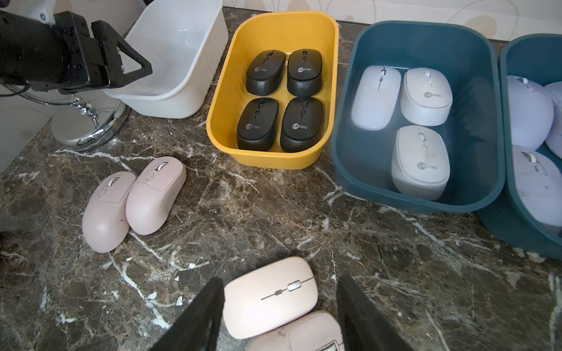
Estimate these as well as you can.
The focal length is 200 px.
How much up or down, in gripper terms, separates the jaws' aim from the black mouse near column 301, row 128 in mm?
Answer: 19 up
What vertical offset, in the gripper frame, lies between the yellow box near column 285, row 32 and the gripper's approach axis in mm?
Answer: 141 up
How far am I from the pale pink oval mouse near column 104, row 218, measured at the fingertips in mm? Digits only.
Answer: 290
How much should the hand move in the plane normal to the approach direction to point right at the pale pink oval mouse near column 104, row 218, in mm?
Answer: 237 left, then 80 down
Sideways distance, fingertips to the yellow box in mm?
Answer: 7 right
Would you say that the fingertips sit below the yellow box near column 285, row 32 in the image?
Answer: yes
